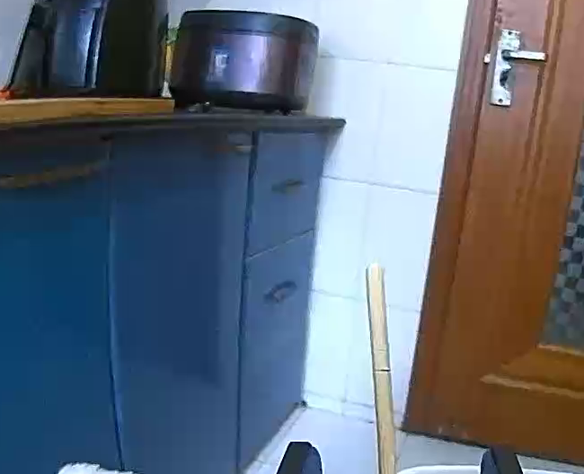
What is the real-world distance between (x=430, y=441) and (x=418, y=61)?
968 mm

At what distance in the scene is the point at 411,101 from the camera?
1267 millimetres

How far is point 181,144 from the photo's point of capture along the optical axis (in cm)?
77.5

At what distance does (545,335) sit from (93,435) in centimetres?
103.8

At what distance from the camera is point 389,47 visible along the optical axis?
1.264 m

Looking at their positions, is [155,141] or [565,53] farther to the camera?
[565,53]

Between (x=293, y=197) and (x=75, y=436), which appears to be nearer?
(x=75, y=436)

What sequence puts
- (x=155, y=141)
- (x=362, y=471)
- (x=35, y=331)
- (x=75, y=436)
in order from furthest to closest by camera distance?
(x=362, y=471) → (x=155, y=141) → (x=75, y=436) → (x=35, y=331)

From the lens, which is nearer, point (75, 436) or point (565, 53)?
point (75, 436)

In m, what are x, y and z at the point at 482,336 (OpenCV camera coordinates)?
(0.457, 0.238, 1.272)

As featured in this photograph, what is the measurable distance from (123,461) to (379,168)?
35.01 inches

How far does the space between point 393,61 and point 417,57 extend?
0.185 ft

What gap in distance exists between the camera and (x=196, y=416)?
94.4 cm

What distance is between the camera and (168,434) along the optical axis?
0.863 m

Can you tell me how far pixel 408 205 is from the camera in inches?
51.75

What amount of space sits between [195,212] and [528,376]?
911 mm

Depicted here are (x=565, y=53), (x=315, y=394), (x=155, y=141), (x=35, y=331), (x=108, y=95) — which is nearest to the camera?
(x=35, y=331)

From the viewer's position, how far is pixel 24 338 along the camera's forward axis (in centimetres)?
54.6

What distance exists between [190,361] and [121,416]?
0.189 meters

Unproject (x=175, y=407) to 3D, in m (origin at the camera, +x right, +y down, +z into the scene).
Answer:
(-0.199, 0.272, 0.874)

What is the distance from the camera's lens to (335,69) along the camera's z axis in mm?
1324

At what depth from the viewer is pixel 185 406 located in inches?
35.67

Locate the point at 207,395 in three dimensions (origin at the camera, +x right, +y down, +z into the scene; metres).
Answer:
(-0.161, 0.282, 0.977)
